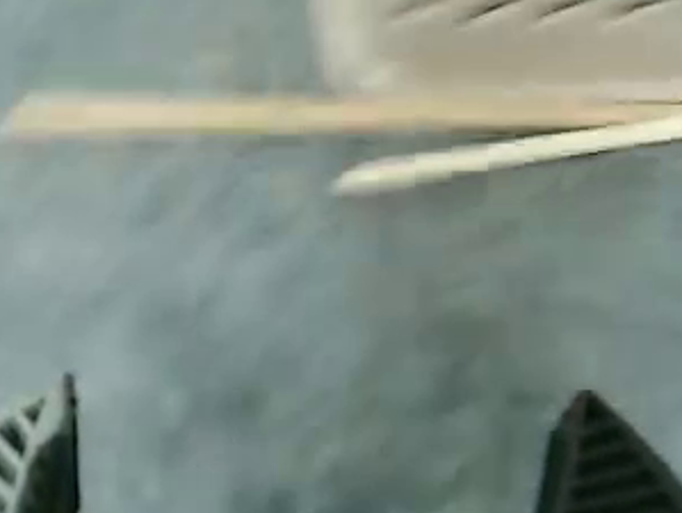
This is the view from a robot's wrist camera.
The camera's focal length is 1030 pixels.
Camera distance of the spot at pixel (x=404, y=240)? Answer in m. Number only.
0.231
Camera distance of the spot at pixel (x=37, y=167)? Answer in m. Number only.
0.224
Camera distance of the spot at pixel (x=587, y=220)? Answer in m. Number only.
0.239
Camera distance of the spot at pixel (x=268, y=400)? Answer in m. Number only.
0.213
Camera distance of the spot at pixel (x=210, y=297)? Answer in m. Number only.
0.219
